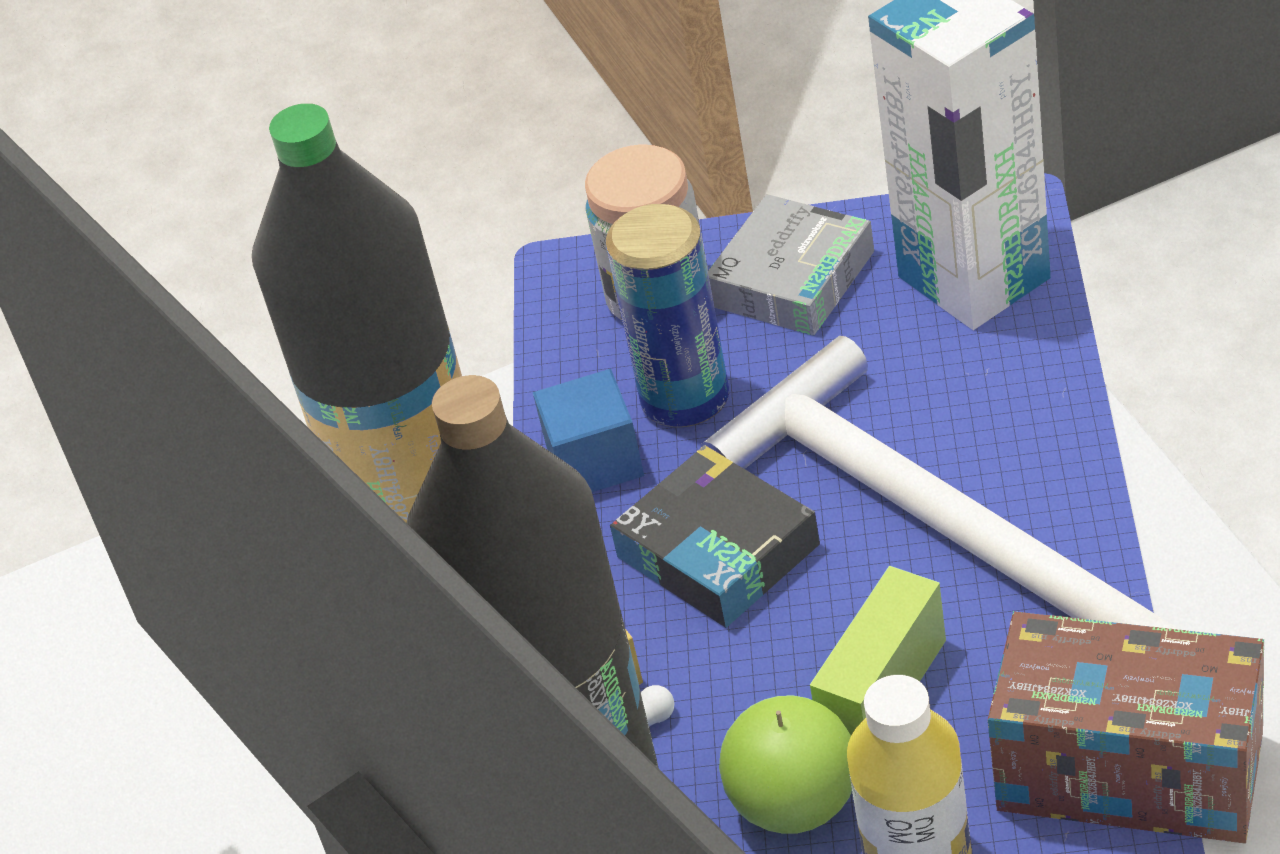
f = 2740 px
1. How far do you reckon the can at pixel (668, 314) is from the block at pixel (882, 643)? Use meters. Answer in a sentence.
The Euclidean distance from the can at pixel (668, 314) to the block at pixel (882, 643) measures 0.24 m.
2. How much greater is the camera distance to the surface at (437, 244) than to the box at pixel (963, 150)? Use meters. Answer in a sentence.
Relative to the camera, the surface at (437, 244) is deeper than the box at pixel (963, 150) by 1.66 m.
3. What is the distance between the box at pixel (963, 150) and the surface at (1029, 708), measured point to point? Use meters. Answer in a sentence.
The vector from the box at pixel (963, 150) to the surface at (1029, 708) has a length of 0.35 m.
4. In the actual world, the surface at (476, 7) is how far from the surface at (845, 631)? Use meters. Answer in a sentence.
The 3D distance between the surface at (476, 7) and the surface at (845, 631) comes to 2.21 m.
